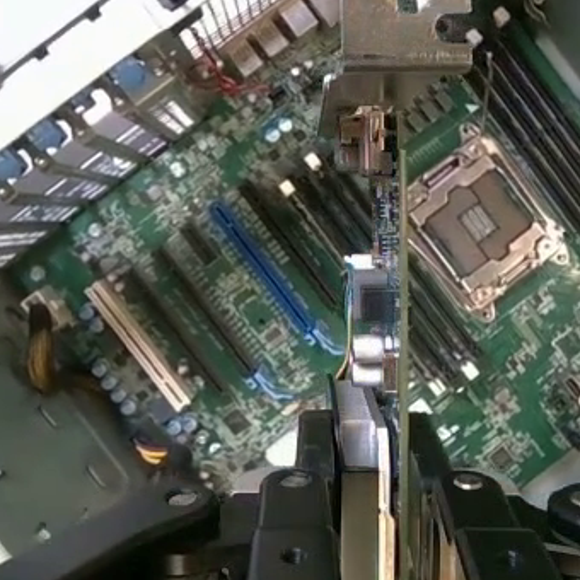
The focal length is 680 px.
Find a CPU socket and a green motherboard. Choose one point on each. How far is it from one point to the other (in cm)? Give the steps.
CPU socket: at (481, 227), depth ≈ 39.2 cm
Green motherboard: at (565, 353), depth ≈ 39.7 cm
Offset across the image ≈ 9.0 cm
Depth offset = 39.7 - 39.2 = 0.5 cm
Distance = √(offset across the image² + depth offset²) = √(9.0² + 0.5²) = 9.0 cm
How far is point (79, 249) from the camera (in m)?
0.38
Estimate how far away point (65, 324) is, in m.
0.38
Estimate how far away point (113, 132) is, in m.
0.29
